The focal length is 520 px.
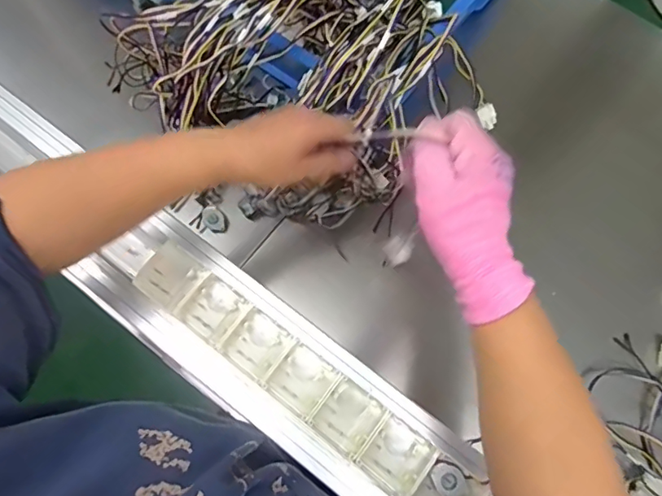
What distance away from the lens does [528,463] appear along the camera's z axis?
317 mm

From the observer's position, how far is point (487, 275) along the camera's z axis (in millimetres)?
331

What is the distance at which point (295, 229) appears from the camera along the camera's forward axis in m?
0.759

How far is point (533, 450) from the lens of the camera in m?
0.318

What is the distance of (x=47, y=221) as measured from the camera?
35.0 centimetres

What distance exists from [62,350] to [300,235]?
1.538ft

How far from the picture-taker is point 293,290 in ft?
2.566

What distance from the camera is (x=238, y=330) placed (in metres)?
0.456

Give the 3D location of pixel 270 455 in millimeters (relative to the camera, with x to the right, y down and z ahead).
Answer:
(-42, 146, 363)

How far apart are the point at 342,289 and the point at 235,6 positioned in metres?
0.404

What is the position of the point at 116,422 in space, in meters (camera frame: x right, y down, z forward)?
(-0.121, 0.099, 0.291)

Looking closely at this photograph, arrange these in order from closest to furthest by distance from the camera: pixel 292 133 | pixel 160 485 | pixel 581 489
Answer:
1. pixel 160 485
2. pixel 581 489
3. pixel 292 133

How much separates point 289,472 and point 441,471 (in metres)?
0.143

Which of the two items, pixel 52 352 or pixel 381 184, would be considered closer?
pixel 52 352

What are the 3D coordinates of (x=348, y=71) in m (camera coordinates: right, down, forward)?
(0.020, -0.197, 0.577)

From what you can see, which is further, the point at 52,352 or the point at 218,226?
the point at 218,226

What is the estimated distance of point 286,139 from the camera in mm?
411

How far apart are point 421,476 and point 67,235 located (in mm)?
328

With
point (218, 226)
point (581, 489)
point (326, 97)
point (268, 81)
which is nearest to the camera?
point (581, 489)

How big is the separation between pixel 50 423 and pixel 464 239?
26.3 cm

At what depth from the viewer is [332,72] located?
22.21 inches

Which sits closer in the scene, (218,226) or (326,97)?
(326,97)

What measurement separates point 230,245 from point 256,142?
323mm
